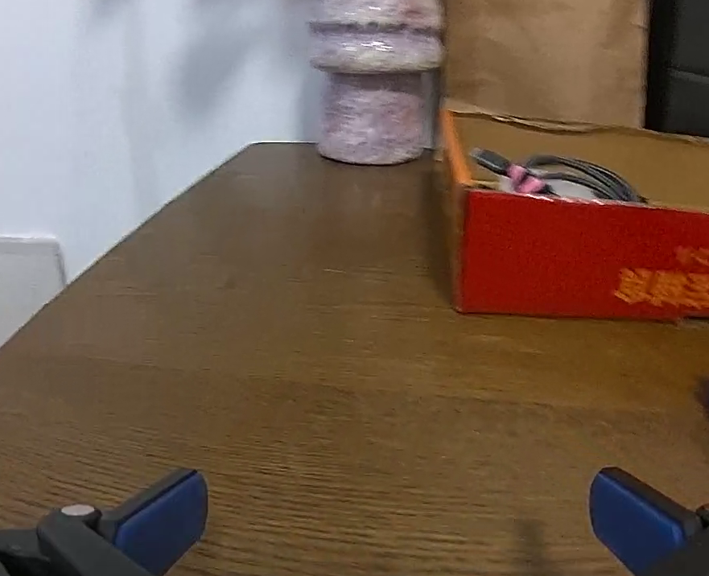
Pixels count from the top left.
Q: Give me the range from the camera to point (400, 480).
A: 210 mm
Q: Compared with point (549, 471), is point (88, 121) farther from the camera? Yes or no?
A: Yes
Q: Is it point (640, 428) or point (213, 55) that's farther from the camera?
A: Point (213, 55)
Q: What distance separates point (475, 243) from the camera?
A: 295 mm
